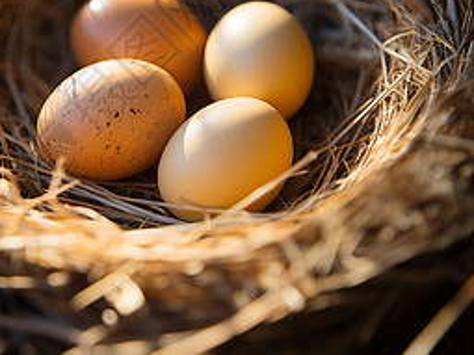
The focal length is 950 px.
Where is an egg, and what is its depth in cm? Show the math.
Location: (110, 119)
Edges: (39, 145), (181, 90)
Span in the image = sqrt((181 - 39)**2 + (145 - 90)**2) = 152 px
Actual span ~ 5.8 cm
Distance from the camera = focal length * actual span / span in the image = 950 * 5.8 / 152 = 36.2 cm
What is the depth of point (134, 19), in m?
0.40
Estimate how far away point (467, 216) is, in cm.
27.5
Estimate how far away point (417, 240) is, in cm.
27.0
